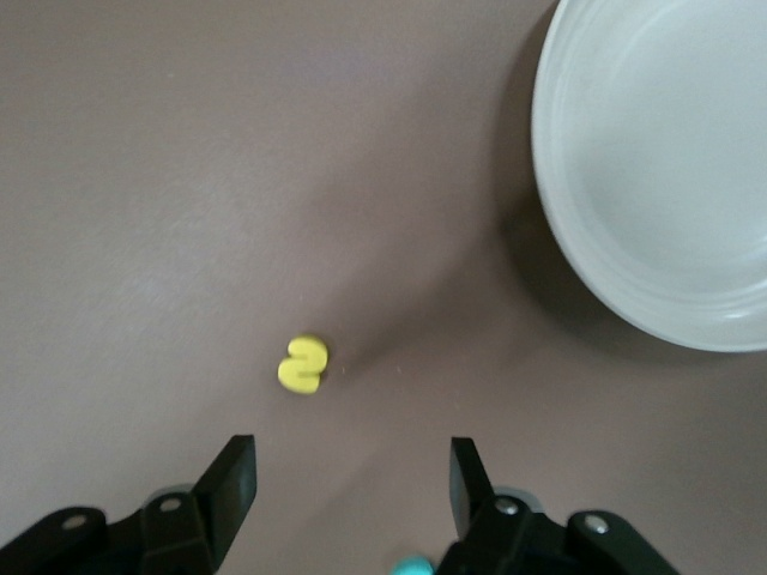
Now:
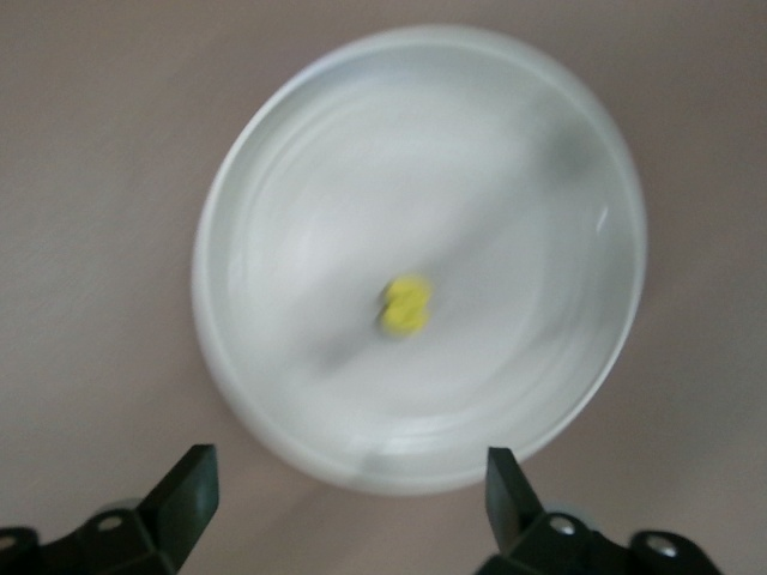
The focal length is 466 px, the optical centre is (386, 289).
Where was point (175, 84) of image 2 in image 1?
out of view
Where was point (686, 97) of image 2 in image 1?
out of view
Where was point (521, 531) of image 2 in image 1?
on the gripper
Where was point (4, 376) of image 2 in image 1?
[318, 262]
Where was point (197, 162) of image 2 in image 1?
[494, 32]
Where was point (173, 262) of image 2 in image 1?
[471, 137]
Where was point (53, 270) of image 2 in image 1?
[363, 152]
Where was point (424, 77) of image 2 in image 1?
out of view
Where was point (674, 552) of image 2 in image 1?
on the gripper
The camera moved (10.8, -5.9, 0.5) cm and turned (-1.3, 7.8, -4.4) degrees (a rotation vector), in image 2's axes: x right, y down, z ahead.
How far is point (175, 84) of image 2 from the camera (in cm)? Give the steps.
Match in image 1: out of view, so can't triangulate
Depth by eye ≈ 18.9 cm
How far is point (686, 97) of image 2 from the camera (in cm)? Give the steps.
Match in image 1: out of view, so can't triangulate
Depth by eye ≈ 22.8 cm
